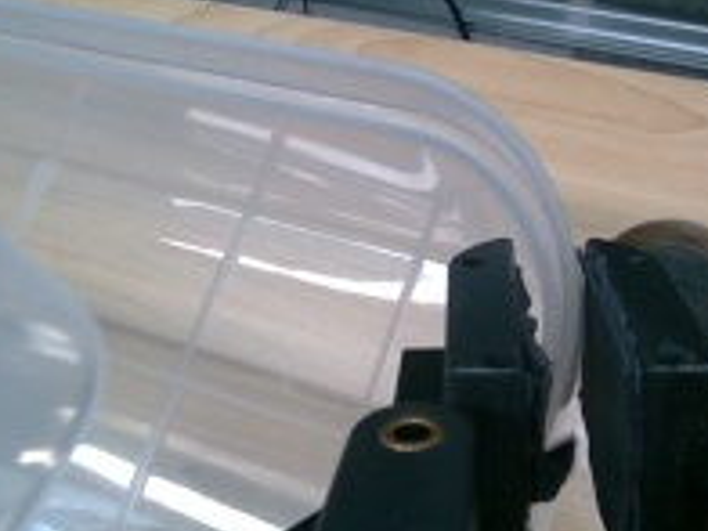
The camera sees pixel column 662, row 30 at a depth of 110 centimeters.
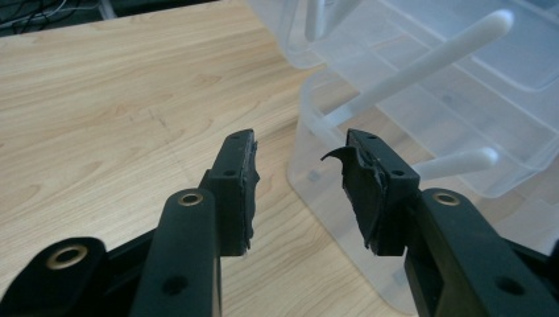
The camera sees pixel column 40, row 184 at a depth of 25 centimeters.
